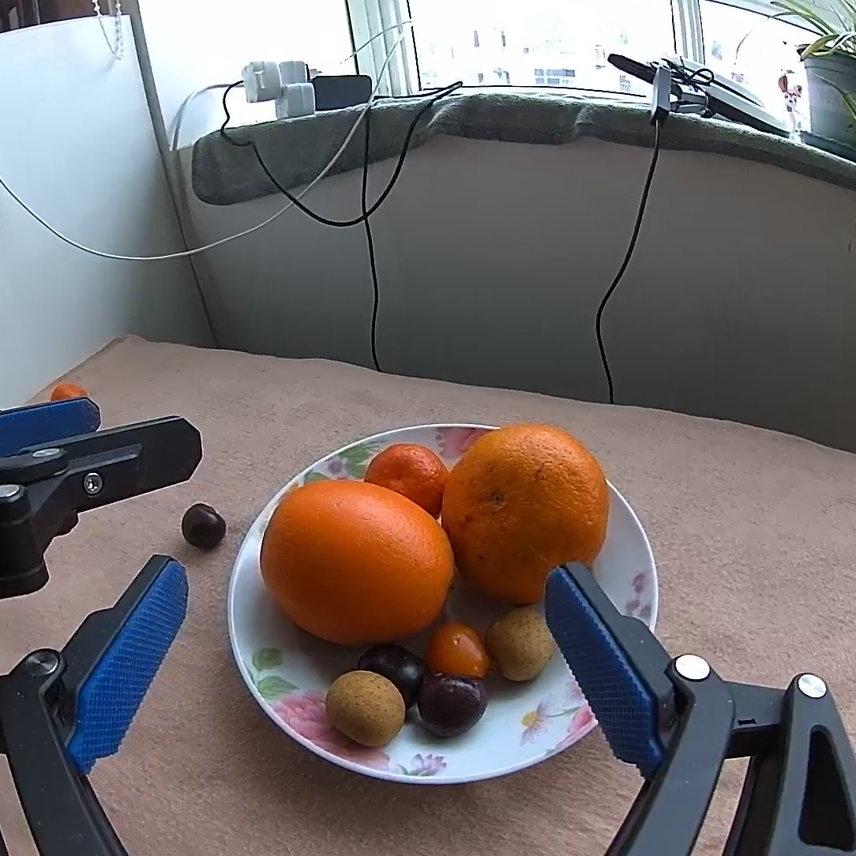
Looking at the dark round fruit located at (448, 700) and the bigger orange located at (357, 565), which would measure shorter in length if you took a ruler to it? dark round fruit
Going by the photo, to move the flowered plate located at (537, 718) to where the bigger orange located at (357, 565) is, would you go right or left? left
Answer down or up: on screen, which way is the bigger orange located at (357, 565) from the flowered plate located at (537, 718)? up
the move from the bigger orange located at (357, 565) to the dark round fruit located at (448, 700) in camera left/right, up/down, forward/back? Use centimeters. 3.0 to the right, 4.3 down, 2.0 back
